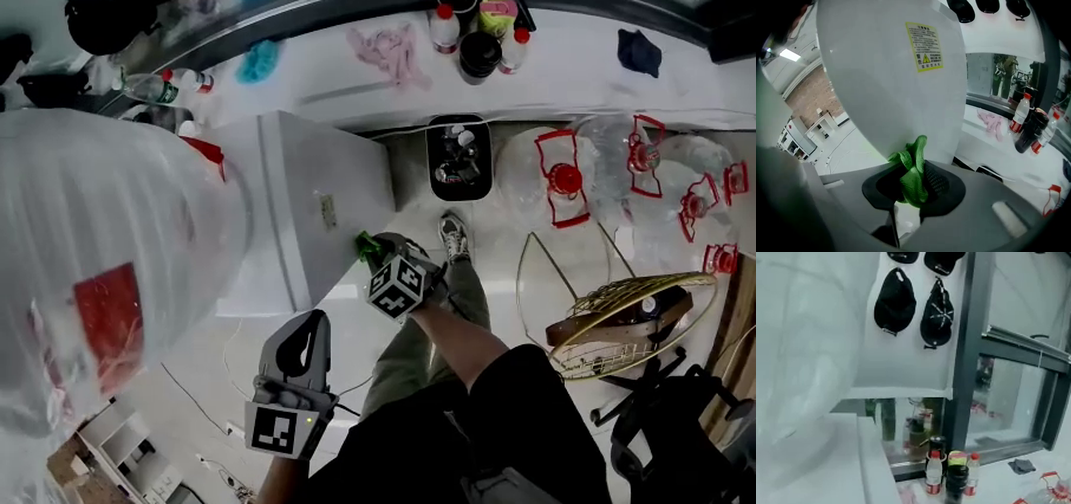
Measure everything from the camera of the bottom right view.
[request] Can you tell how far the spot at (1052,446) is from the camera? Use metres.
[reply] roughly 0.967 m
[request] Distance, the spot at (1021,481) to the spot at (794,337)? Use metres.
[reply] roughly 1.014 m
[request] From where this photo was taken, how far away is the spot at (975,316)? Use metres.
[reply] roughly 0.678 m
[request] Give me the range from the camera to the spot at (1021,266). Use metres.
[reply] roughly 0.753 m
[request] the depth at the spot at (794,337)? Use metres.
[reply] roughly 0.092 m
